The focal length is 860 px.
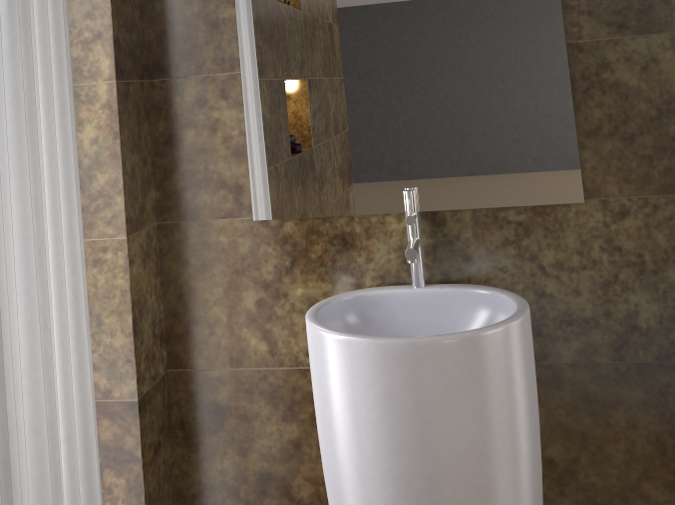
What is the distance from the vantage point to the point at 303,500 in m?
2.26

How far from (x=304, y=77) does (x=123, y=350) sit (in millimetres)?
748

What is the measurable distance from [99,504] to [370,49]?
43.1 inches

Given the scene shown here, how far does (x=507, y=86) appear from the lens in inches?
78.6

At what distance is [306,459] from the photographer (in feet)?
7.36

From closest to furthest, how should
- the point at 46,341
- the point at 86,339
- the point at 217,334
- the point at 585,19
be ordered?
the point at 46,341, the point at 86,339, the point at 585,19, the point at 217,334

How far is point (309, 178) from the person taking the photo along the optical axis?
210 centimetres

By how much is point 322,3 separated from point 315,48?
11 centimetres

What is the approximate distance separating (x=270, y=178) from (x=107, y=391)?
23.7 inches

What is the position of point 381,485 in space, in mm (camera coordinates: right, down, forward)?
(75, 410, 1769)

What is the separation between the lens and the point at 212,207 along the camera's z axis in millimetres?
2160

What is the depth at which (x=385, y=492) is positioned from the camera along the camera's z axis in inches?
69.6

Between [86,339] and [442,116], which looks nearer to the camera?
[86,339]

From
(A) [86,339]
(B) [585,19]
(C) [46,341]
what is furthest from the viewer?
(B) [585,19]

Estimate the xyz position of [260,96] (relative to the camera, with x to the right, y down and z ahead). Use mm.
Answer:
(-184, -370, 2080)

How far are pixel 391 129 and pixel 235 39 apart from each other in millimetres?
441

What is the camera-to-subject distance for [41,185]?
1.51 m

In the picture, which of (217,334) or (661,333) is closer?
(661,333)

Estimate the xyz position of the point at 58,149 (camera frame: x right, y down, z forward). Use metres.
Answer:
(-0.52, -0.18, 1.58)

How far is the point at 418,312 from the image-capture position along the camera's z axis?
2074 millimetres

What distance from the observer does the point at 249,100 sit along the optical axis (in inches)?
82.2

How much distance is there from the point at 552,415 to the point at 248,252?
773 millimetres

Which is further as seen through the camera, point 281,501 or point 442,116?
point 281,501
